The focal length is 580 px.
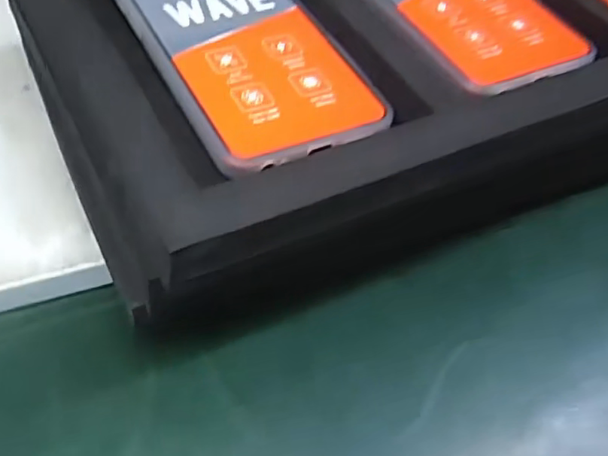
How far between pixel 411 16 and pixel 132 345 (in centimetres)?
20.6

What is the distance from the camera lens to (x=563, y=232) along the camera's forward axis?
375 mm

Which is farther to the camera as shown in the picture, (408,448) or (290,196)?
(408,448)

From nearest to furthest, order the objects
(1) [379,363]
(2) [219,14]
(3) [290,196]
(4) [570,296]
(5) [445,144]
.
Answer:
(3) [290,196] → (5) [445,144] → (2) [219,14] → (1) [379,363] → (4) [570,296]

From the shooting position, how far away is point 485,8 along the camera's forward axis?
1.010 feet

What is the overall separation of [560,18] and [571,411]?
0.626 ft

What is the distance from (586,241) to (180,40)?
26.8 centimetres

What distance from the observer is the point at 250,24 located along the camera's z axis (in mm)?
268

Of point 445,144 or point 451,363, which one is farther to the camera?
point 451,363

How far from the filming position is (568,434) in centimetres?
29.7

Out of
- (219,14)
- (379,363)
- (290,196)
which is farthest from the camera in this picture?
(379,363)

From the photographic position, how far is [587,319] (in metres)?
0.333

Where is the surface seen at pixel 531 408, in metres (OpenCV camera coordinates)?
(0.110, 0.090, 0.300)

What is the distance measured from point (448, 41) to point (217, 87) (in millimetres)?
115

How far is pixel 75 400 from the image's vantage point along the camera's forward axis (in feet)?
0.821

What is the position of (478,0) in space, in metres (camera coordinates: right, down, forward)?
(0.083, -0.110, 0.311)

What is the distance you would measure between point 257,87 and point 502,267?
7.34 inches

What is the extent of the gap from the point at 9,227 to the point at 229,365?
0.440ft

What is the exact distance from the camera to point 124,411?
0.824ft

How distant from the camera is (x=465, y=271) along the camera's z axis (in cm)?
34.2

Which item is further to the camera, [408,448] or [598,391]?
[598,391]

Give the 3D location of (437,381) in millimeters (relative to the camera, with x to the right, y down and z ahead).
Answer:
(65, 78, 298)

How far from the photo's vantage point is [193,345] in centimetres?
27.5
